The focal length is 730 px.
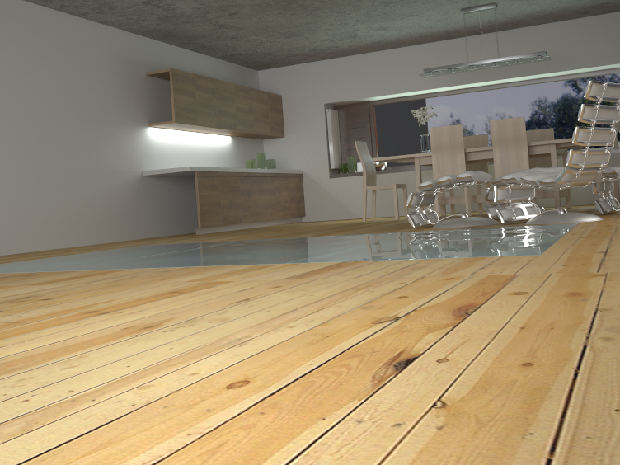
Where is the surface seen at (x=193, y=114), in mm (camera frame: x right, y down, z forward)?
(-1448, -1468, 8954)

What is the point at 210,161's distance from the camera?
32.9 ft

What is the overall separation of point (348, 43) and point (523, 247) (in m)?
7.21

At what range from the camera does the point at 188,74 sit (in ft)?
29.2

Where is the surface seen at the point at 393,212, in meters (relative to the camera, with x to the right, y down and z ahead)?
(1.23, -0.30, 10.80)

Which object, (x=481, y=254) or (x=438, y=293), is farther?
(x=481, y=254)

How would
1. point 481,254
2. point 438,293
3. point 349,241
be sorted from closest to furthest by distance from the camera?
point 438,293, point 481,254, point 349,241

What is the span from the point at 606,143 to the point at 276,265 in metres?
3.21

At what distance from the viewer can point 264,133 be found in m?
10.8

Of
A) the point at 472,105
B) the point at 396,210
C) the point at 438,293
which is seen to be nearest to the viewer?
the point at 438,293

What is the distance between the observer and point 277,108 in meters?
11.2

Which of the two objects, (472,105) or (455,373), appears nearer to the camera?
(455,373)

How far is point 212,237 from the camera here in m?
7.53

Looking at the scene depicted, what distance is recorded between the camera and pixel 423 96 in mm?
10919

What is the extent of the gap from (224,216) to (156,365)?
7.81 meters

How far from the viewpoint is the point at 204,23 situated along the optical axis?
27.3 ft

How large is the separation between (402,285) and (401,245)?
1.90 m

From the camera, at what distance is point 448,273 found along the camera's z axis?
248cm

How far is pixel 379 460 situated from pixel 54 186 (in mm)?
7000

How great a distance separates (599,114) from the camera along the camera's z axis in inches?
204

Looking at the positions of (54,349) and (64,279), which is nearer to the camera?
(54,349)

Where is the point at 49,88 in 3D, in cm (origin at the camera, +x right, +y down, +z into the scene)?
(-262, -145, 718)

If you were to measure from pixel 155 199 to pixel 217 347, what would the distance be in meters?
7.59
